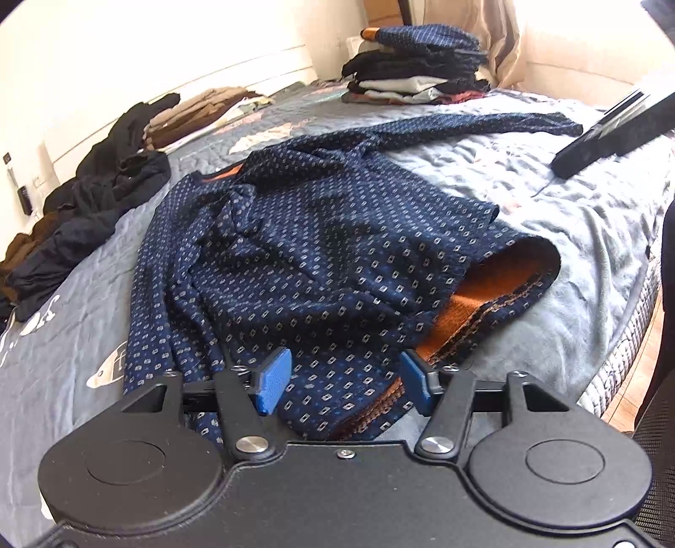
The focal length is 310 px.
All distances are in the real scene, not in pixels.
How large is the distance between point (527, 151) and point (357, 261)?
1.210 ft

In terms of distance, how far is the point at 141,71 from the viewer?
120.2 cm

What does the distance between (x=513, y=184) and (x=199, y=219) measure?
40.3cm

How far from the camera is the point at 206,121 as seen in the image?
1230 mm

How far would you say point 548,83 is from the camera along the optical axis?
107.3cm

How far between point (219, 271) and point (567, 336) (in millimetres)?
327

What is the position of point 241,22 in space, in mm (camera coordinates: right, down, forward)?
(-628, -1551, 1362)

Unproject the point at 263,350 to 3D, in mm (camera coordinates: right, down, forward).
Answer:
(-58, 51, 217)

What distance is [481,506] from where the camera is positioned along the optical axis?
0.042 meters

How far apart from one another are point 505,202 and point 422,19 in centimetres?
189.2

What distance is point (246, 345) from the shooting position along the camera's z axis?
8.82 inches

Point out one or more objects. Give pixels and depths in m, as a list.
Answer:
- navy patterned sweater (303,253): 0.297 m
- grey bed (569,236): 0.246 m

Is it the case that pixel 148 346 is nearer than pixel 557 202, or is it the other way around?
pixel 148 346

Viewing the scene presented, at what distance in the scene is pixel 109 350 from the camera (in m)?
0.269

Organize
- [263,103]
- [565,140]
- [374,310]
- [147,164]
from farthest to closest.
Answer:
[263,103] > [147,164] > [565,140] > [374,310]

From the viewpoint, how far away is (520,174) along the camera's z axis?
1.184 ft

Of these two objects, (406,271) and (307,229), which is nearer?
(406,271)

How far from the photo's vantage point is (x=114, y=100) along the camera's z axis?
118.7 centimetres
